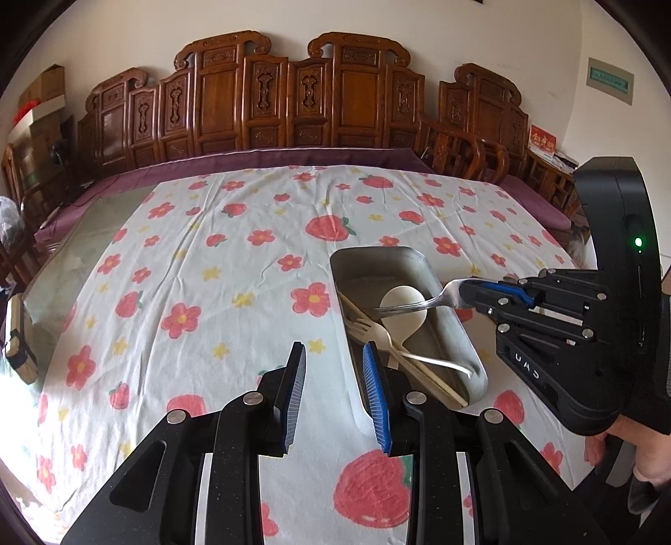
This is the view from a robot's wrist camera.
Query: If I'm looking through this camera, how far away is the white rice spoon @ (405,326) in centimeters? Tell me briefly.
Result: Estimated at 27.7 cm.
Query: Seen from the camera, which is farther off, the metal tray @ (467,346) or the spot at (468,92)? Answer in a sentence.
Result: The spot at (468,92) is further.
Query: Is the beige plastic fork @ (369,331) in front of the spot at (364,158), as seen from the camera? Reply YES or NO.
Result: YES.
